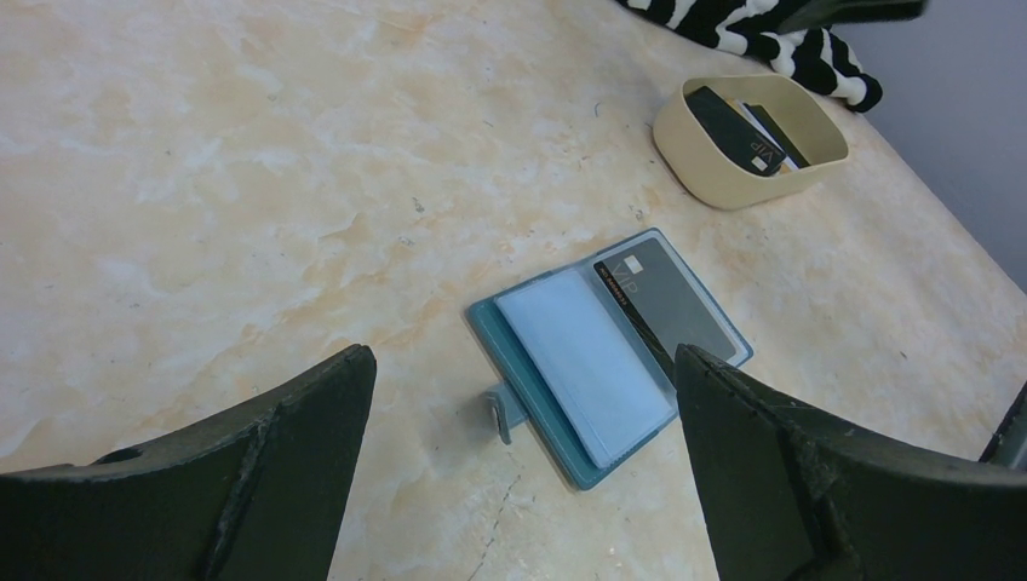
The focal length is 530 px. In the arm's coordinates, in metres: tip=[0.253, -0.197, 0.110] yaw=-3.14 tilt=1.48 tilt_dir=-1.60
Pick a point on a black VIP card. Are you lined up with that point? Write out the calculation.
Black VIP card: pixel (643, 279)
Going straight down, the gripper lands at: (437, 455)
Gap right in the image ≈ 0.108 m
Gap up in the image ≈ 0.112 m
Image right, in the arm's axes = (cos(yaw), sin(yaw)) = (cos(-3.14), sin(-3.14)) = (-1.000, -0.002)
Image up, in the arm's axes = (-sin(yaw), cos(yaw)) = (0.002, -1.000)
Move = gap right · image right + gap up · image up = 0.108 · (-1.000, -0.002) + 0.112 · (0.002, -1.000) = (-0.108, -0.112) m
Target = tip + move = (0.253, -0.197) + (-0.108, -0.112) = (0.145, -0.309) m
Length of the move = √((-0.108)² + (-0.112)²) = 0.156 m
Lined up (within 0.02 m)? 0.156 ≥ 0.02, so no
